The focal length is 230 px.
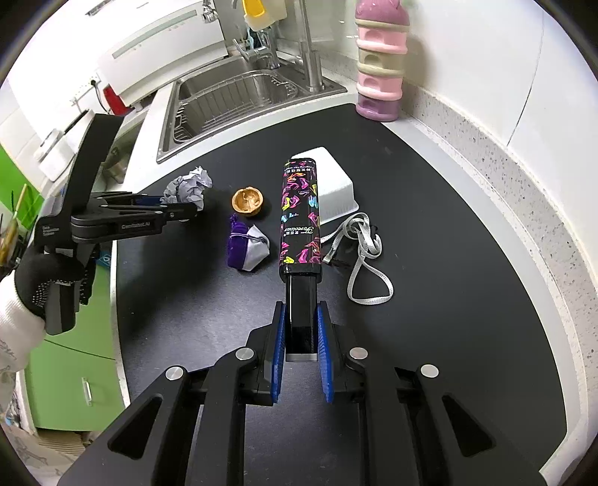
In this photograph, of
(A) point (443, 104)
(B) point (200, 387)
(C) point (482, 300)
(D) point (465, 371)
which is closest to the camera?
(B) point (200, 387)

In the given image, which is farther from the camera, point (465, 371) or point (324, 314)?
point (465, 371)

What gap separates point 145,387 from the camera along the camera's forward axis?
0.556 ft

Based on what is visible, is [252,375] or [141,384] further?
[141,384]

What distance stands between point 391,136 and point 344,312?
26.1cm

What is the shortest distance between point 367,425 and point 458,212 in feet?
0.831

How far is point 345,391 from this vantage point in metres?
0.065

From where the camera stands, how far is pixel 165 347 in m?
0.189

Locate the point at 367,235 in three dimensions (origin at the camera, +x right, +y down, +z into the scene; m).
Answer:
(0.058, -0.016, 0.196)

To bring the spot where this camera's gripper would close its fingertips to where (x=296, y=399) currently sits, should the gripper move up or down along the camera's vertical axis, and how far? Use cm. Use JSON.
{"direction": "down", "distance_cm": 8.1}

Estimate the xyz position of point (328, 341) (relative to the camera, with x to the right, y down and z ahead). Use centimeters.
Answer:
(1.1, 3.6, 8.9)

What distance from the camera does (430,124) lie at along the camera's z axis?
28.5cm

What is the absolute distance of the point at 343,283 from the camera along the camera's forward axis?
0.200m

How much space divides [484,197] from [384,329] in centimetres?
22.0

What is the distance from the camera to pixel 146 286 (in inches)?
8.84

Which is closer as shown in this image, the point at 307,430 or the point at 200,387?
the point at 200,387

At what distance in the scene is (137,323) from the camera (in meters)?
0.205

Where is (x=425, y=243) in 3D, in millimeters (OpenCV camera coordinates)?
(124, -10, 206)

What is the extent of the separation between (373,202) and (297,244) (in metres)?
0.148

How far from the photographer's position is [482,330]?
15.7 cm

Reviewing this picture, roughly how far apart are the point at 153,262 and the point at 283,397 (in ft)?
0.699

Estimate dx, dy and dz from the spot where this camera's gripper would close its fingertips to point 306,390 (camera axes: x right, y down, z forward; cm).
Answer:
(0.3, 7.3, 3.2)

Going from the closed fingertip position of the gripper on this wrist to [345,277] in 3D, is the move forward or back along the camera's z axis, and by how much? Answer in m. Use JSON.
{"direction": "forward", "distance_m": 0.073}

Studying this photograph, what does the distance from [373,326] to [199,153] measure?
14.03 inches

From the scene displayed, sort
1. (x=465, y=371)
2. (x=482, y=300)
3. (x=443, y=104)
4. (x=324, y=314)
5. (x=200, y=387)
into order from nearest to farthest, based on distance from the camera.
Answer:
(x=200, y=387), (x=324, y=314), (x=465, y=371), (x=482, y=300), (x=443, y=104)

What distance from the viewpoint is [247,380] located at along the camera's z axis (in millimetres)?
69

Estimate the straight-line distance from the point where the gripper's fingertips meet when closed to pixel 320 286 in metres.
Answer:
0.074
